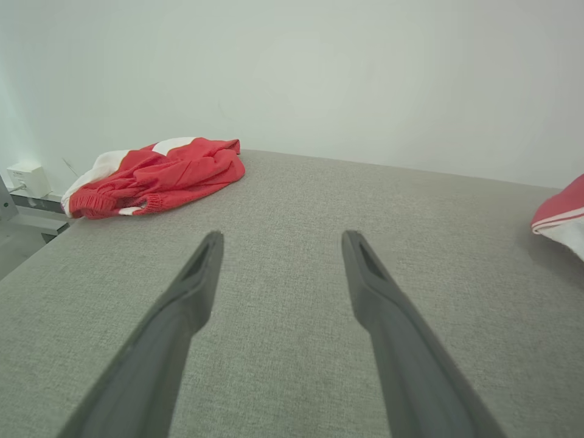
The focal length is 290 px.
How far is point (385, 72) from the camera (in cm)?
54.9
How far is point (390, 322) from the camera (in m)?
0.07
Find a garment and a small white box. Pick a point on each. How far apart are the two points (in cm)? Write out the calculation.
Garment: at (142, 181), depth ≈ 31.0 cm
Small white box: at (26, 174), depth ≈ 77.1 cm
Difference across the image ≈ 55.6 cm
Depth difference = 77.1 − 31.0 = 46.1 cm
Straight-line distance = √(difference across the image² + depth difference²) = √(55.6² + 46.1²) = 72.2 cm
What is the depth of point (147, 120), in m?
0.68
